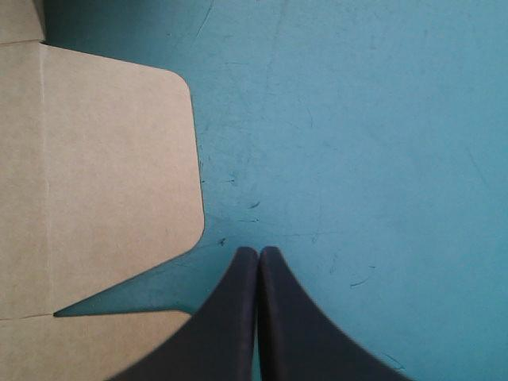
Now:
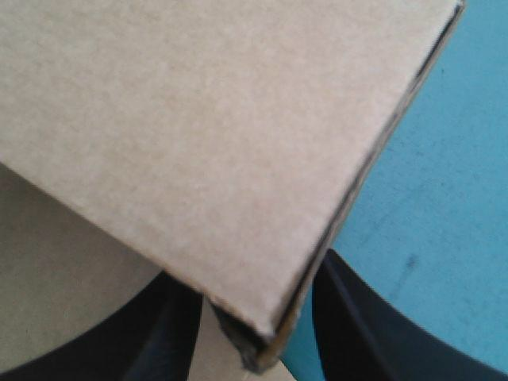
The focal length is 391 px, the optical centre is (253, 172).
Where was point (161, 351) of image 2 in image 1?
on the gripper
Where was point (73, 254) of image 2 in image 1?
out of view
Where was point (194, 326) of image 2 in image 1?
on the gripper
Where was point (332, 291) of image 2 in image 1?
on the gripper
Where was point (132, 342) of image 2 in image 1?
on the gripper
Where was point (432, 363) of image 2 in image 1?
on the gripper
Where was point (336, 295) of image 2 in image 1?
on the gripper
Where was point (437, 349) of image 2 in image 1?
on the gripper
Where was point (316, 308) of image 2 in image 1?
on the gripper
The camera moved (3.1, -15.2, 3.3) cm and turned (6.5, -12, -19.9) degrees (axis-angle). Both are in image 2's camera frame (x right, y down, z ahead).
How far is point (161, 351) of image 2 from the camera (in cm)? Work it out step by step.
Same point in image 1: it moves with the camera, so can't triangulate
Estimated depth: about 7.4 cm
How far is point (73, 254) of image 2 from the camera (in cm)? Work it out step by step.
Same point in image 1: out of view, so can't triangulate
Estimated depth: about 26.7 cm
